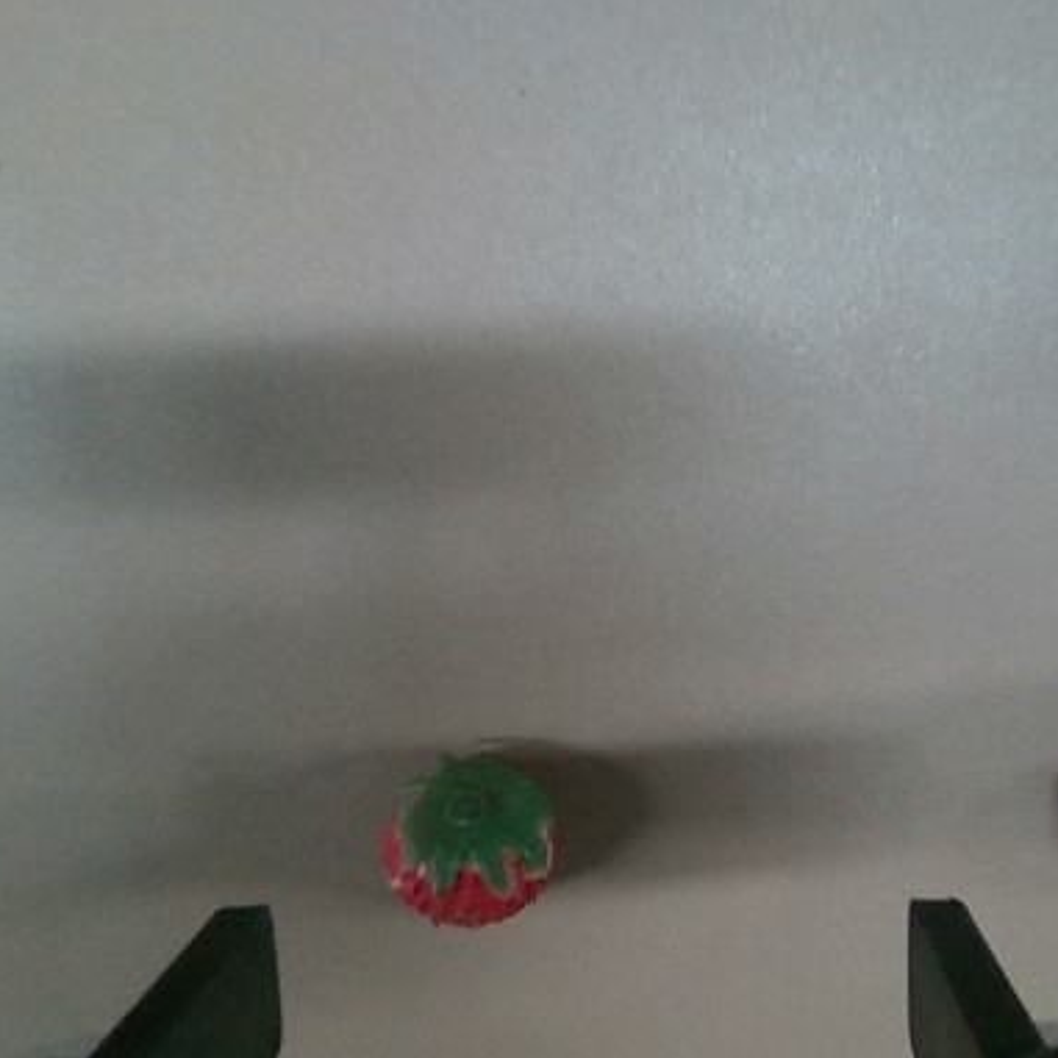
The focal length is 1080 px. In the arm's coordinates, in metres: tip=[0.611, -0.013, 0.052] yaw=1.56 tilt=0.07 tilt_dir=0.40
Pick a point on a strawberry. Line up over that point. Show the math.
Strawberry: at (470, 834)
Where the gripper would land: (601, 777)
Error right in the image ~ -0.025 m
Error up in the image ~ -0.003 m
Image right, in the arm's axes = (cos(yaw), sin(yaw)) = (cos(1.56), sin(1.56)) = (0.011, 1.000)
Image up, in the arm's axes = (-sin(yaw), cos(yaw)) = (-1.000, 0.011)
Move = error right * image right + error up * image up = -0.025 * (0.011, 1.000) + (-0.003) * (-1.000, 0.011) = (0.003, -0.025) m
Goal = tip + move = (0.611, -0.013) + (0.003, -0.025) = (0.614, -0.038) m
Length of the move = sqrt(0.003**2 + (-0.025)**2) = 0.025 m
Lined up before moving (within 0.02 m)? 0.025 >= 0.02, so no
